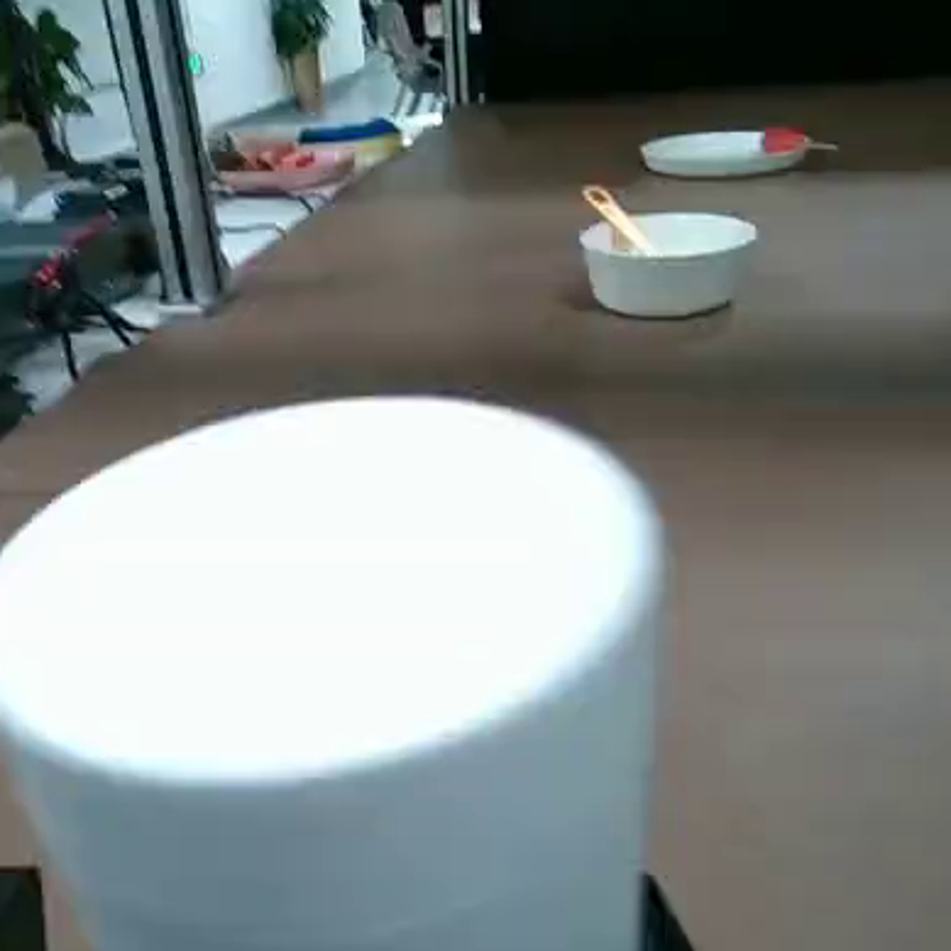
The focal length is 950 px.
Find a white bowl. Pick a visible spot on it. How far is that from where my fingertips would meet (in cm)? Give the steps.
Where the fingertips would meet: at (328, 883), depth: about 15.6 cm
White bowl: at (693, 275), depth: about 63.0 cm
Forward = object depth - fingertip depth = 63.0 - 15.6 = 47.4 cm
Right of the fingertips: about 21.8 cm
Down from the fingertips: about -25.1 cm
Total distance = sqrt(forward^2 + right^2 + down^2) = sqrt(47.4^2 + 21.8^2 + (-25.1)^2) = 57.9 cm
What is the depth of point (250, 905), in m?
0.072
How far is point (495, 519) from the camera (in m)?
0.086
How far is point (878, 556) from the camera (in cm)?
38.1
